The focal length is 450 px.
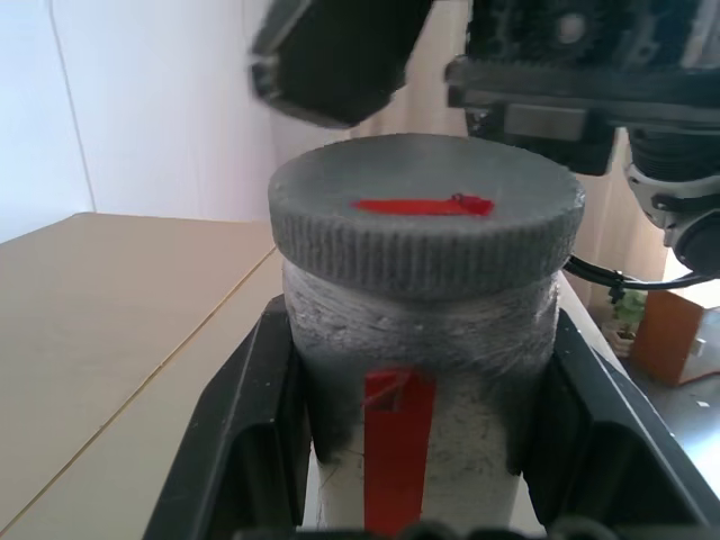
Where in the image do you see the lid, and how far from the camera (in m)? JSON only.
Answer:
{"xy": [426, 215], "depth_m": 0.055}

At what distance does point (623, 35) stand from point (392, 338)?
3.59 inches

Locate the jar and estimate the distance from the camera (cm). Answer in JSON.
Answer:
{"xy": [422, 384], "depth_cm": 6.0}

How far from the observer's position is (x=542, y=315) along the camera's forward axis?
0.063m

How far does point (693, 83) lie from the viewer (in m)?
0.092

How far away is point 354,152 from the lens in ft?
0.250

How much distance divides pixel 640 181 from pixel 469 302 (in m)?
0.254

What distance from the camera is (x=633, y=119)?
100mm

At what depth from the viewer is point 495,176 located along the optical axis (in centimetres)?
6.7

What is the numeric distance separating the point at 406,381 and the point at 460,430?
0.042 feet

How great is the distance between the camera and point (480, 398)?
0.063 m

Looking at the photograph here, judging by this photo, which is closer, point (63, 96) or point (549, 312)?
point (549, 312)

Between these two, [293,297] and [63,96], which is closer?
[293,297]

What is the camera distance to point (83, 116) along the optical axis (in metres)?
0.816

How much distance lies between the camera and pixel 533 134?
11.9 centimetres

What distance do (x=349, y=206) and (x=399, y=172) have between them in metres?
0.015

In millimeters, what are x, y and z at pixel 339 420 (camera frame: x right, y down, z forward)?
(-4, 23, 68)

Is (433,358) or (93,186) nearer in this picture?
(433,358)

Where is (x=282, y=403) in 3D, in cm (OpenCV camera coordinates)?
(-1.1, 1.8, 6.1)
